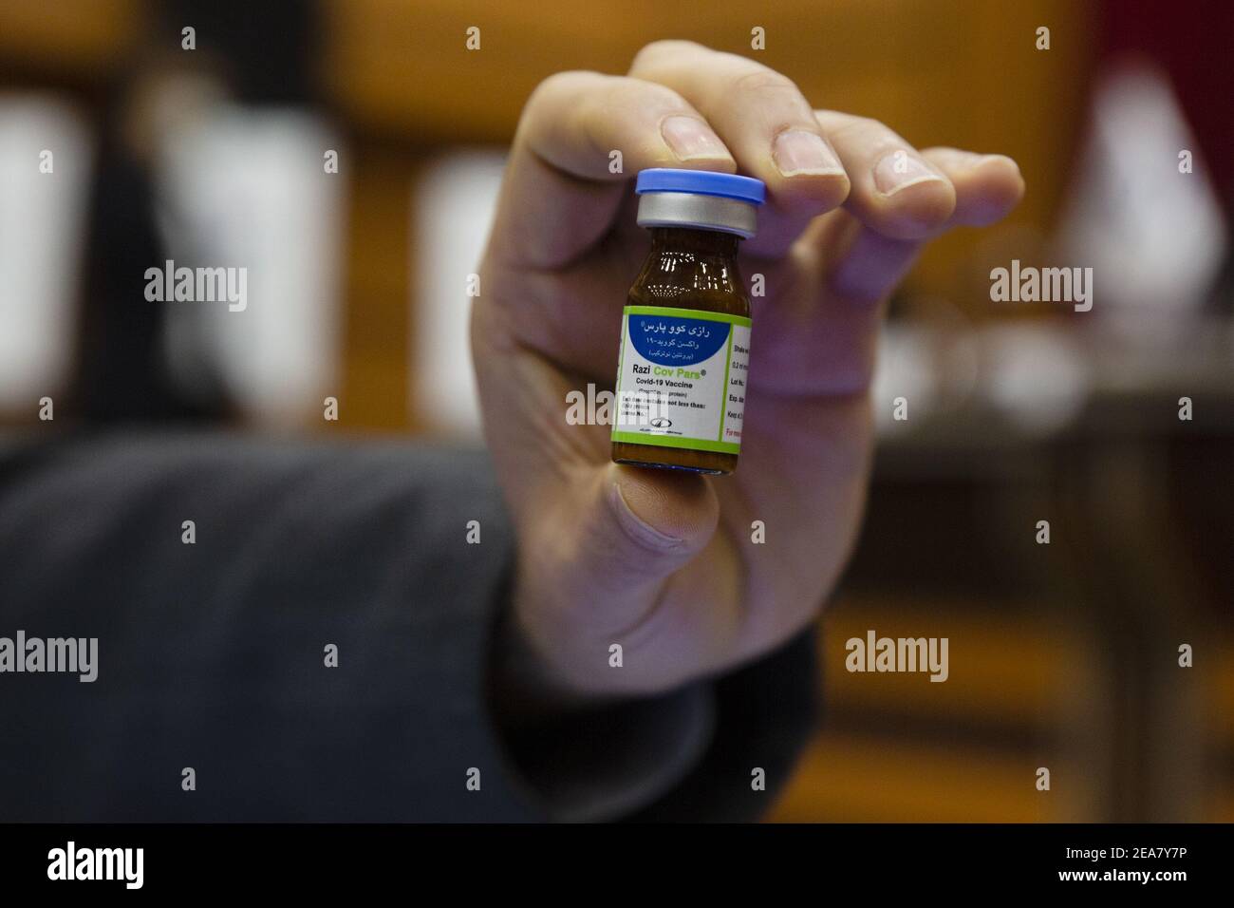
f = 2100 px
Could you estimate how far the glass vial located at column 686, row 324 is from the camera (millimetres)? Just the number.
337
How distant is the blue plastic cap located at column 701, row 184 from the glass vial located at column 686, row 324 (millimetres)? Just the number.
22
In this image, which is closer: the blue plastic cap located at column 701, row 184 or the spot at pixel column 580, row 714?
blue plastic cap located at column 701, row 184
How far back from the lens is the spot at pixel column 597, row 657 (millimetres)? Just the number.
396
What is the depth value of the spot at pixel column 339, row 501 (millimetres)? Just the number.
471
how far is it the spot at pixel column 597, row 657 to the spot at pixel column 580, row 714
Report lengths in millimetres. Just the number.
37
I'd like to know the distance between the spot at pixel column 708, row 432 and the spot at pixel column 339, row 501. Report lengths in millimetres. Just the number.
153
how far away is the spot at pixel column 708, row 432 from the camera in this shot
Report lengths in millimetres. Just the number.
339
